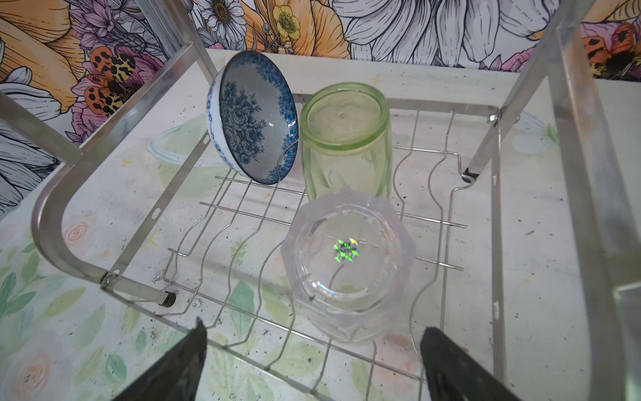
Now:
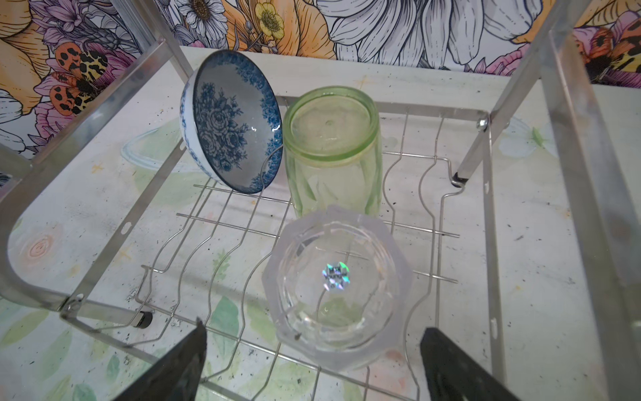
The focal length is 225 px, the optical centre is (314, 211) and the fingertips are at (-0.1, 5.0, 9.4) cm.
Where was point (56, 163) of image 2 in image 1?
[97, 155]
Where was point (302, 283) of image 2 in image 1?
[316, 256]
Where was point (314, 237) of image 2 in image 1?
[327, 217]
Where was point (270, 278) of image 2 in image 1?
[287, 252]
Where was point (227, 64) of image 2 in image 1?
[249, 64]
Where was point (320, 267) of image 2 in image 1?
[332, 243]
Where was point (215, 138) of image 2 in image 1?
[236, 133]
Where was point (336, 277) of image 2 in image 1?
[346, 251]
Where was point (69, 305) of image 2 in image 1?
[108, 279]
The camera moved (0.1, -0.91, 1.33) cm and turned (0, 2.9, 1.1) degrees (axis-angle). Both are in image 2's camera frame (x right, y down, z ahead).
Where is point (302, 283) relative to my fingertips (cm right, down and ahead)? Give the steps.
Same point in image 1: (316, 256)
Lens distortion: small
Without the rotation = (316, 256) rotated by (0, -2.9, -1.1) degrees = (305, 256)
Disparity in y = 256 − 283 = -27 px
Pixels from centre = 256 − 211 = 45 px
Depth = (focal length × move down − pixels from centre × move ahead) ÷ disparity = (225 × (-0.91) − 45 × 1.33) ÷ (-27) = (-204.75 − 59.85) ÷ (-27) = -264.6 ÷ (-27) = 9.8 cm
Right of the camera ≈ -0.5 cm
Down from the camera ≈ 2.9 cm
Offset = (right, down, depth) − fingertips = (-0.5, 2.9, 9.8) − (-0.1, 5.0, 9.4) = (-0.4, -2.1, 0.4) cm
Would the fingertips close on that exact spot? maybe
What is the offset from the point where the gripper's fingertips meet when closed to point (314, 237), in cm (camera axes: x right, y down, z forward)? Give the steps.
Same point in image 1: (327, 217)
Lens distortion: small, but non-square pixels can throw off triangulation
Depth ≈ 11.1 cm
Right of the camera = (x − centre x) × depth ÷ focal length = (314 − 314) × 11.1 ÷ 225 = 0.0 cm
Down from the camera = (y − centre y) × depth ÷ focal length = (237 − 211) × 11.1 ÷ 225 = 1.3 cm
Offset = (right, down, depth) − fingertips = (0.0, 1.3, 11.1) − (-0.1, 5.0, 9.4) = (0.1, -3.7, 1.7) cm
Would the fingertips close on that exact spot? no
